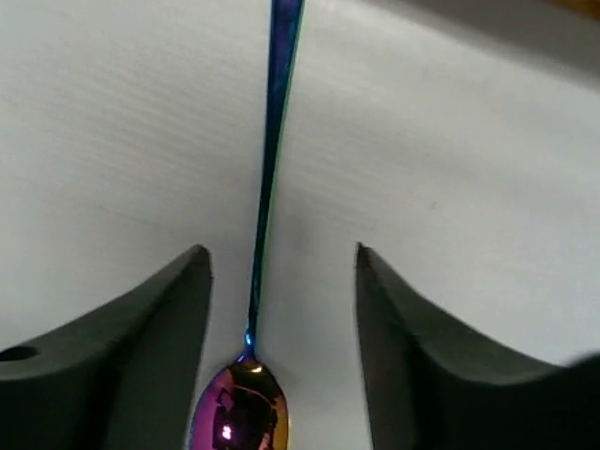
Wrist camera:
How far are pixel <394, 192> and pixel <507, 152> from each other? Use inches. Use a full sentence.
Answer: Pixel <507, 152> lies at a distance from pixel <394, 192> of about 1.7 inches.
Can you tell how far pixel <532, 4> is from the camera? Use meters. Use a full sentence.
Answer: The z-distance from the camera to pixel <532, 4> is 0.173 meters.
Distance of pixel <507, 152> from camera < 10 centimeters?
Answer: no
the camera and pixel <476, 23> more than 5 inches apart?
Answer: yes
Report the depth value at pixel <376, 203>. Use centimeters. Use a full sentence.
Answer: The range from the camera to pixel <376, 203> is 19.6 centimeters.
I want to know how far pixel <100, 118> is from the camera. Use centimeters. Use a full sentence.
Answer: The distance between the lens and pixel <100, 118> is 18.4 centimeters.
